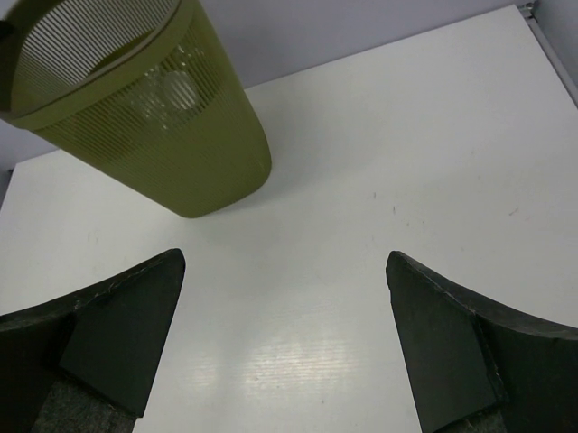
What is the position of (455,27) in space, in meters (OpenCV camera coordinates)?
(0.272, -0.320, 0.601)

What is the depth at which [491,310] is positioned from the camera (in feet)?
0.273

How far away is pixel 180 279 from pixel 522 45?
2.082 ft

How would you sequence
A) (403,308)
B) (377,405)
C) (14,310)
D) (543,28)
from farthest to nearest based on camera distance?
(14,310)
(543,28)
(377,405)
(403,308)

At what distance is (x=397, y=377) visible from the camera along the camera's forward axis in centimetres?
41.2

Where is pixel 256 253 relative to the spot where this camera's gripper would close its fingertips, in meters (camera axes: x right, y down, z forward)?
(-0.056, 0.041, 0.388)

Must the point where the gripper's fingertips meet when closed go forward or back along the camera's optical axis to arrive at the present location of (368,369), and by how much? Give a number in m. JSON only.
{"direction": "forward", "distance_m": 0.277}

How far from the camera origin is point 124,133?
387 mm

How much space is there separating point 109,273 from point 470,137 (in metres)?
0.620

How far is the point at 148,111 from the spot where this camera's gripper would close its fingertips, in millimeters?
300

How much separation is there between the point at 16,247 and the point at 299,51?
0.684 m

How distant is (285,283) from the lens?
0.502m

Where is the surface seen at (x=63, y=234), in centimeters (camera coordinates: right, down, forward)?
(-45.6, 4.1, 68.5)

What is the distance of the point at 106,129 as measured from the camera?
0.375 m

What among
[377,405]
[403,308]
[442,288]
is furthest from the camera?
[377,405]

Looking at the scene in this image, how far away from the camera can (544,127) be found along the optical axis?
481 mm

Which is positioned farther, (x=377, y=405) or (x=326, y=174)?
(x=326, y=174)

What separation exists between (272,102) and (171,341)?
0.443 meters

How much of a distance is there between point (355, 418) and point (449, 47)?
1.897 ft

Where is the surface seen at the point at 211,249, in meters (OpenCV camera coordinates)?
(-0.136, 0.057, 0.564)

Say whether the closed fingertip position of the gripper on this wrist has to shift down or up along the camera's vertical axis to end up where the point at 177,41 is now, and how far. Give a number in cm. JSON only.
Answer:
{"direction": "up", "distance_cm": 18.5}

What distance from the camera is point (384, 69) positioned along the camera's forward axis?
24.05 inches

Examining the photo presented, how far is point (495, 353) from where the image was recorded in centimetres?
6.7

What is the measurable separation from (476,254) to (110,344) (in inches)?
17.43

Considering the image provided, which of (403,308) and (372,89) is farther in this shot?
(372,89)

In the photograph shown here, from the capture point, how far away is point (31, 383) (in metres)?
0.067

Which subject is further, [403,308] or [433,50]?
[433,50]
